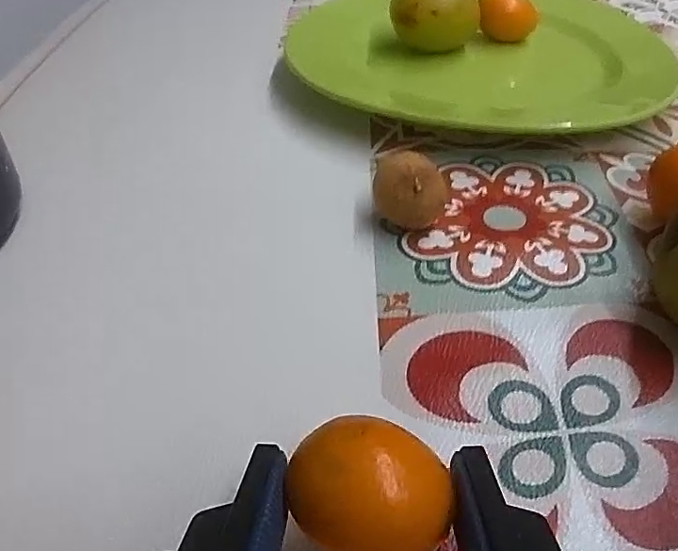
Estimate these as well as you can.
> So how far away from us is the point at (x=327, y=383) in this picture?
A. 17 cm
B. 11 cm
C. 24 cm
A
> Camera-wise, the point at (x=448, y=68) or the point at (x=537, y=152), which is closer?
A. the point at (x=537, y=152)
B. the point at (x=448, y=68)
A
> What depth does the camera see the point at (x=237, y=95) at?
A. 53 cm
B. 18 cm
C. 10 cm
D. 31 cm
D
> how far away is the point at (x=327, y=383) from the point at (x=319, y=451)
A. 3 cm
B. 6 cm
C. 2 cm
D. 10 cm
B
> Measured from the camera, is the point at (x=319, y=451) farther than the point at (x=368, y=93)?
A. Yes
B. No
B
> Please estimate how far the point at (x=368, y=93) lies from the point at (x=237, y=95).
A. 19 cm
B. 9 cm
B
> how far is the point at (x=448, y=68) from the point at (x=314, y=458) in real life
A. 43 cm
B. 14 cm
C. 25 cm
C
